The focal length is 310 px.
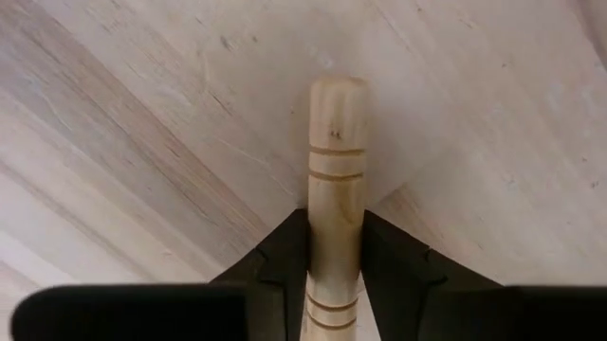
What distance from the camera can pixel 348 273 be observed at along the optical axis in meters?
0.09

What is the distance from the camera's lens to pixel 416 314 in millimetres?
61

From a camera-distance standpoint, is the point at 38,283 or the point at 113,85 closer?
the point at 113,85

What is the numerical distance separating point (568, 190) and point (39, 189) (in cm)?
17.6

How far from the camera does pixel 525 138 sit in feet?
0.32

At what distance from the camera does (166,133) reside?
0.303ft

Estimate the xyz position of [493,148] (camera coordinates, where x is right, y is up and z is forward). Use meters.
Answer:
(0.060, 0.008, 0.098)

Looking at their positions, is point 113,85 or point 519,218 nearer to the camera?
point 113,85

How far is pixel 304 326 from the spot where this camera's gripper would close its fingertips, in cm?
3.8

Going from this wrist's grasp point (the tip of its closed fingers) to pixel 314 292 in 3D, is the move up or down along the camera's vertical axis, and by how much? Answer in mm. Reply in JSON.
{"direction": "down", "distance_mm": 18}

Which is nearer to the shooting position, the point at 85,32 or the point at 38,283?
the point at 85,32

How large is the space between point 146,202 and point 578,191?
0.481 ft

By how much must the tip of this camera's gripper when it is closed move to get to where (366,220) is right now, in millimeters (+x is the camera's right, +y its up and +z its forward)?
(8, 5, -16)

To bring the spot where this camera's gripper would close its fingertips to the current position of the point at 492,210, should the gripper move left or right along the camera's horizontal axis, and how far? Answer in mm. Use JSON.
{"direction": "right", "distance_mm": 55}

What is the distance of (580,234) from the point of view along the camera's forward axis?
0.365ft

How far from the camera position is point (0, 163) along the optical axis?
94mm

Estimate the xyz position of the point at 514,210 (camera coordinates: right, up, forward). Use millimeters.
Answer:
(73, -13, 107)

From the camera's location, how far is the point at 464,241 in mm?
110

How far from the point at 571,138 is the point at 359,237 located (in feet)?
0.25

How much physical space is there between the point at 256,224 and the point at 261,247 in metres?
0.03

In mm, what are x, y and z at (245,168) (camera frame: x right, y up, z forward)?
(-19, 2, 97)

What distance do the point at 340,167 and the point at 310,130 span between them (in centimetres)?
1.3

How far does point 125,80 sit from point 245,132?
36mm

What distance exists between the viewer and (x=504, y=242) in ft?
0.36

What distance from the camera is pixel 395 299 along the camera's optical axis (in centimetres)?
7.1
